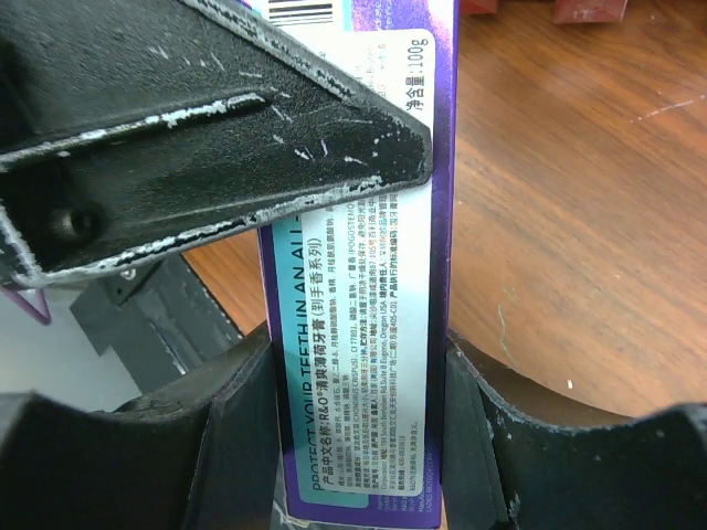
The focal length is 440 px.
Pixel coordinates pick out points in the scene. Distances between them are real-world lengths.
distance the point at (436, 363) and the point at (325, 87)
around 6.3 centimeters
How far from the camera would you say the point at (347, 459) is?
around 11.9 centimeters
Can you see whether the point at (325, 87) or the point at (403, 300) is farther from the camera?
the point at (403, 300)
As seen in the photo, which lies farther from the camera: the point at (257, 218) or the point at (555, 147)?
the point at (555, 147)
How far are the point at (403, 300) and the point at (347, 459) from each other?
around 4.9 centimeters
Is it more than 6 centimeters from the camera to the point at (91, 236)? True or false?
true
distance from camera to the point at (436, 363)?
around 10.0 centimeters
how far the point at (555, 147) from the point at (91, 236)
around 30.1 centimeters
